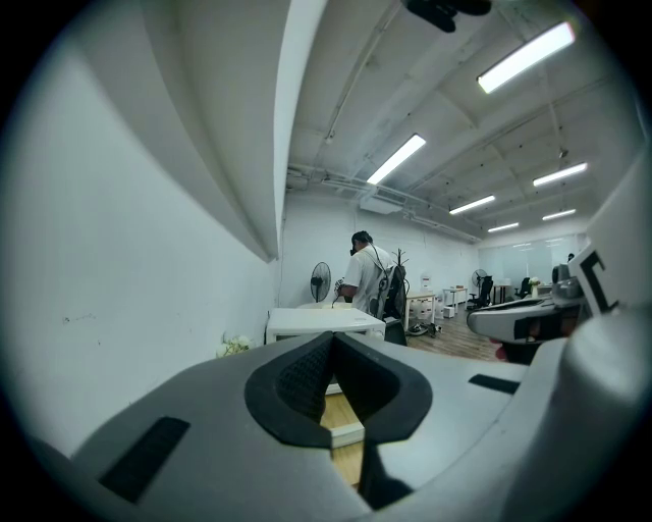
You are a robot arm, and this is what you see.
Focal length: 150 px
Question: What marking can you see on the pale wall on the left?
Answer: A small dark scuff or scribble

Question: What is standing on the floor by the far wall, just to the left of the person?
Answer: A black fan

Question: How far off is the spot at pixel (318,322) from whoever took this picture? Use m.
Answer: 0.51 m

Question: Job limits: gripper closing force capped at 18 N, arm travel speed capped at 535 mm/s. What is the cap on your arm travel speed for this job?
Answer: 535 mm/s

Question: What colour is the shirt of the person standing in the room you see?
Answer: White

